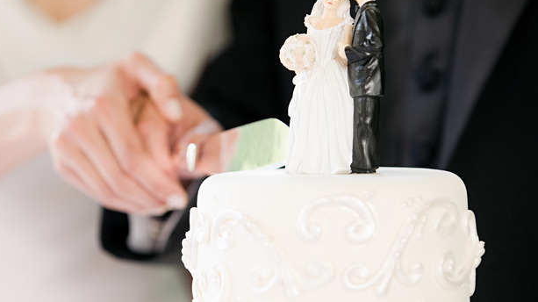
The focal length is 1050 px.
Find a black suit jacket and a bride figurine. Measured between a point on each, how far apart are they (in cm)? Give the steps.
Black suit jacket: pixel (366, 53), depth ~ 56.9 cm
Bride figurine: pixel (321, 86), depth ~ 58.3 cm
Difference in the image plane ~ 2.9 cm
Depth difference = 58.3 - 56.9 = 1.4 cm
Straight-line distance = sqrt(difference in the image plane**2 + depth difference**2) = sqrt(2.9**2 + 1.4**2) = 3.2 cm
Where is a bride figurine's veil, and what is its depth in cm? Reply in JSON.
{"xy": [340, 10], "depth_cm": 58.6}
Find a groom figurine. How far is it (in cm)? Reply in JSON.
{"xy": [364, 70], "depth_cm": 57.2}
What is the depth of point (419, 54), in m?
0.746
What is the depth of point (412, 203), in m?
0.536
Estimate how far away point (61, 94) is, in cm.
80.6
